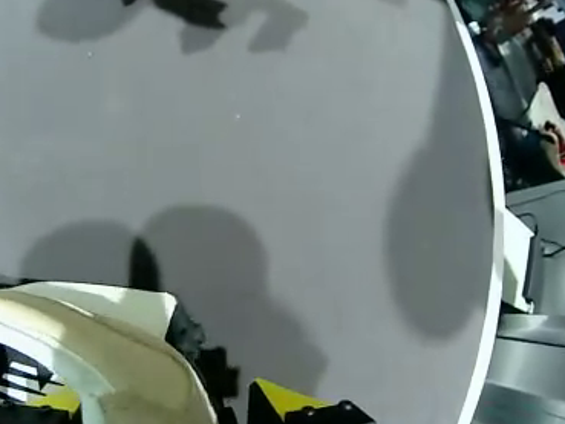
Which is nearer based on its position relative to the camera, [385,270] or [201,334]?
[201,334]

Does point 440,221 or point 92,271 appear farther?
point 440,221

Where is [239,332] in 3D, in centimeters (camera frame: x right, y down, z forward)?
(-2.1, 6.2, 16.0)

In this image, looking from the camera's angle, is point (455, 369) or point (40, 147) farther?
point (455, 369)

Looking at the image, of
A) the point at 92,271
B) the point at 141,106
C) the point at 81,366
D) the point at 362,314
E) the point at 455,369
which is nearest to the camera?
the point at 81,366

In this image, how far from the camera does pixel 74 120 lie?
5.80 inches

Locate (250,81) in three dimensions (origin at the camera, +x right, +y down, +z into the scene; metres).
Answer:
(-0.016, -0.081, 0.191)

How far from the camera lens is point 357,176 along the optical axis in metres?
0.206

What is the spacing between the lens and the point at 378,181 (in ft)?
0.698

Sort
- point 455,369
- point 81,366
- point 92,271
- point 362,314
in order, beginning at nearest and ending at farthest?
point 81,366 < point 92,271 < point 362,314 < point 455,369

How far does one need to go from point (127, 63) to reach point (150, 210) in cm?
9.4

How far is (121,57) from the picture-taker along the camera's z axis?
0.165 metres

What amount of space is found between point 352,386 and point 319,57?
220 mm

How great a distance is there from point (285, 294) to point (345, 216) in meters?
0.060

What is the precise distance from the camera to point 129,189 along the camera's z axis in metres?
0.152

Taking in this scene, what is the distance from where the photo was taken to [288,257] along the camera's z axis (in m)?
0.177

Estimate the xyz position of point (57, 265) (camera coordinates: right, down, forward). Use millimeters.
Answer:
(-110, 24, 131)

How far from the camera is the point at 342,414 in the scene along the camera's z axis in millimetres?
77

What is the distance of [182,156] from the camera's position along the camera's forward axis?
6.53 inches

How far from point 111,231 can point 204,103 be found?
90 mm

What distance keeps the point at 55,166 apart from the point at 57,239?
40 mm

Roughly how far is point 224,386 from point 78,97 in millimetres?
182

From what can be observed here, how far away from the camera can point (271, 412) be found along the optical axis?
0.277ft
